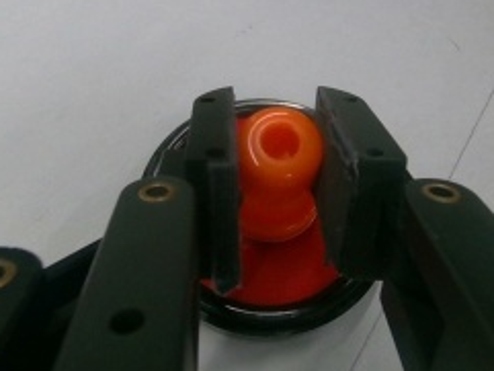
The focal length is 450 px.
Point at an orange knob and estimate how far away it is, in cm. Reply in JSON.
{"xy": [277, 134], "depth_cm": 10.0}
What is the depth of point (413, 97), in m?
0.152
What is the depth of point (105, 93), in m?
0.150
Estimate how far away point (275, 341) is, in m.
0.114
